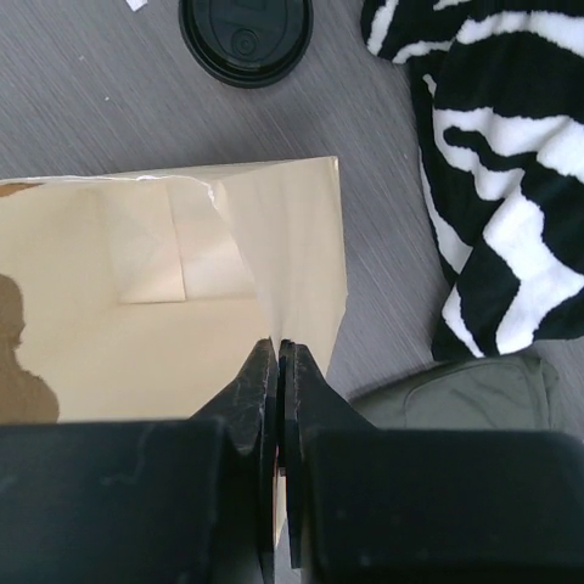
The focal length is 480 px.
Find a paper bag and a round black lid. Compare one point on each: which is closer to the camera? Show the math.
Paper bag: at (150, 279), depth ≈ 38.2 cm
Round black lid: at (247, 43), depth ≈ 30.5 cm
Comparison: 30.5 < 38.2
Closer to the camera: round black lid
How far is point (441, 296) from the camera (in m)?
0.491
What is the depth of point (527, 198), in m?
0.341
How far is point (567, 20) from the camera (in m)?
0.274
